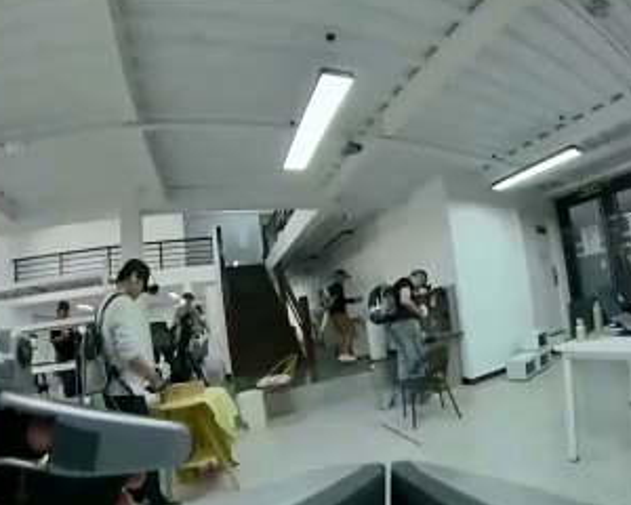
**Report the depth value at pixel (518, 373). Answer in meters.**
By my estimate, pixel (518, 373) is 3.00 m from the camera.

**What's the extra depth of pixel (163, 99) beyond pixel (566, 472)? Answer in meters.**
Pixel (163, 99) is farther from the camera than pixel (566, 472) by 1.18 m.

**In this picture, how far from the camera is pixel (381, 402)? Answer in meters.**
Pixel (381, 402) is at a depth of 3.26 m.

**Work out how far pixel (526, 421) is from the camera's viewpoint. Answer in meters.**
The depth at pixel (526, 421) is 1.93 m.

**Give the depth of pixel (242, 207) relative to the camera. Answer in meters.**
The distance from the camera to pixel (242, 207) is 3.97 m.

